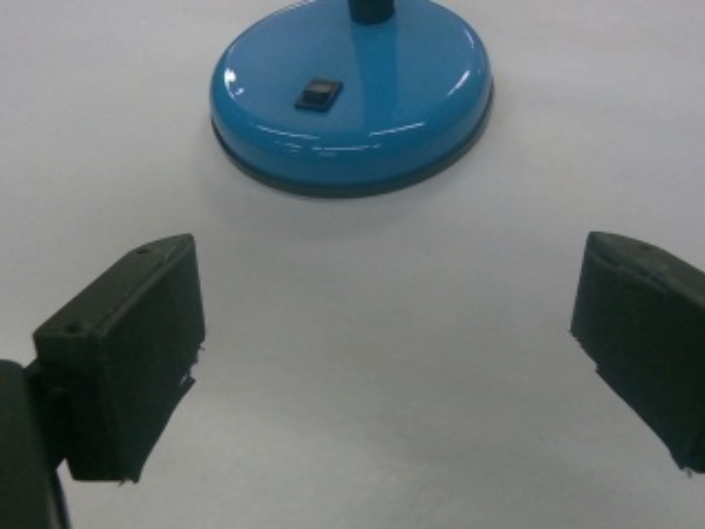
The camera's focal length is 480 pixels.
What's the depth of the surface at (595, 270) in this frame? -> 3.5 in
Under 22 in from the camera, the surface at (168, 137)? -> yes
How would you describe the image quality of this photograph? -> The image is somewhat soft and grainy, although the main shapes remain clearly visible.
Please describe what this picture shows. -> The picture shows a glossy, round blue base with a small black switch and a dark post, resting on a pale surface beyond two dark gripper fingers.
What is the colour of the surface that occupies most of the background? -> Pale grey or off-white
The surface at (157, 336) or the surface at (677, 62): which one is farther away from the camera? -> the surface at (677, 62)
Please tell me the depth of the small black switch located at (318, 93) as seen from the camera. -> 8.3 in
